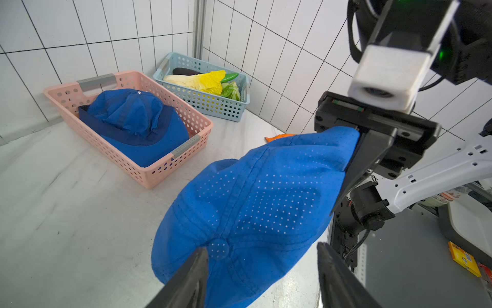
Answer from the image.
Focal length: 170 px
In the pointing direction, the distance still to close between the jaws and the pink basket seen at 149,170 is 21.8 cm.
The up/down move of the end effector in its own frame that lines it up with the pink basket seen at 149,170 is 8.5 cm down.
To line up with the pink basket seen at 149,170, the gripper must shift left.
